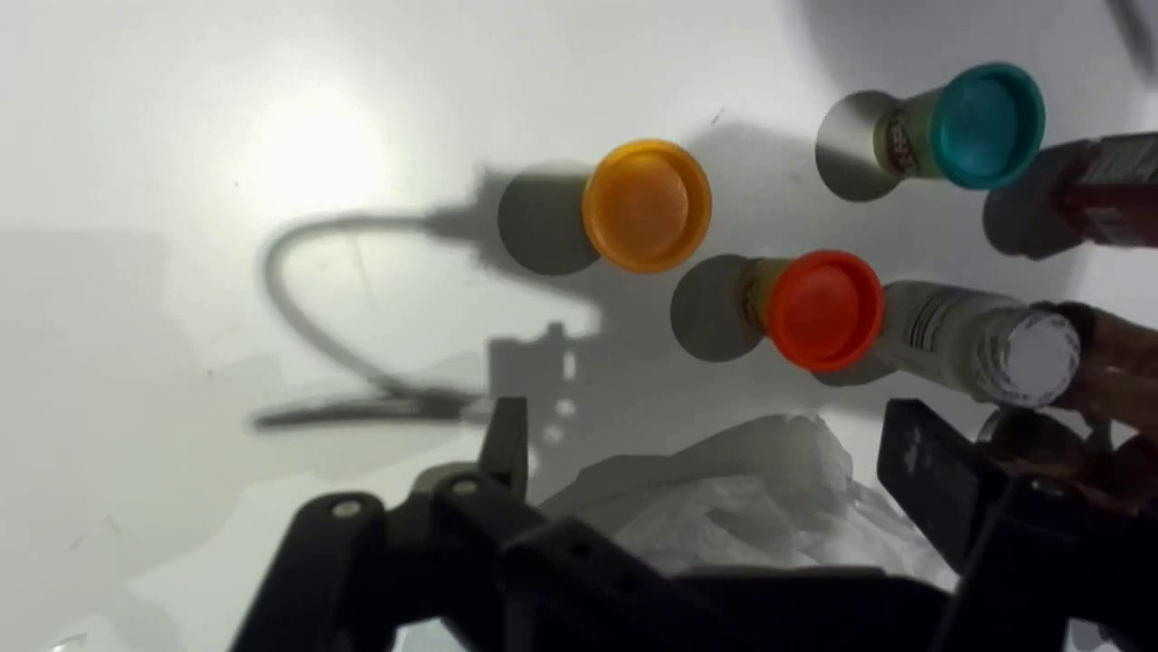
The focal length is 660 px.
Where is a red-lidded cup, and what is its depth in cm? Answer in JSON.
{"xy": [826, 311], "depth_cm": 28.1}
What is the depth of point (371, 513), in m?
0.106
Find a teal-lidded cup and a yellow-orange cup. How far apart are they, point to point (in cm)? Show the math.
Teal-lidded cup: pixel (987, 128), depth ≈ 28.2 cm
Yellow-orange cup: pixel (647, 207), depth ≈ 25.7 cm
Gap across the image ≈ 15.2 cm
Depth gap = 28.2 - 25.7 = 2.5 cm
Distance = sqrt(gap across the image^2 + depth gap^2) = sqrt(15.2^2 + 2.5^2) = 15.4 cm
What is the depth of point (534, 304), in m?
0.312
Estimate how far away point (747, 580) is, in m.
0.096
